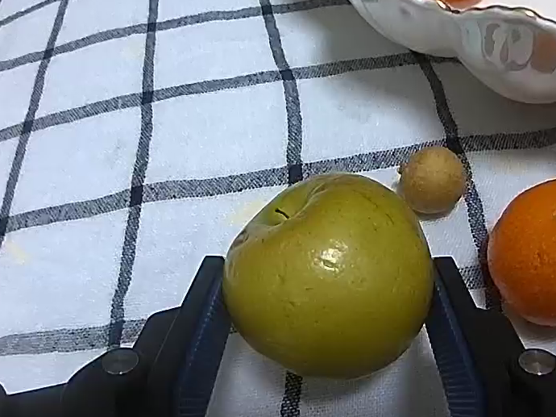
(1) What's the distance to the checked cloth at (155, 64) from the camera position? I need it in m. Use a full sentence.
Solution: In this image, the depth of the checked cloth at (155, 64) is roughly 0.225 meters.
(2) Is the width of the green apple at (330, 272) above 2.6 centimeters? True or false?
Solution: True
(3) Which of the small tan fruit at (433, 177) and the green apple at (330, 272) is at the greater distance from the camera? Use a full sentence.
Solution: When the small tan fruit at (433, 177) and the green apple at (330, 272) are compared by camera distance, the farther is the small tan fruit.
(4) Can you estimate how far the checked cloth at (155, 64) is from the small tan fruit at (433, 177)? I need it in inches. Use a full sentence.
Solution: The direct distance between the small tan fruit at (433, 177) and the checked cloth at (155, 64) works out to 5.6 inches.
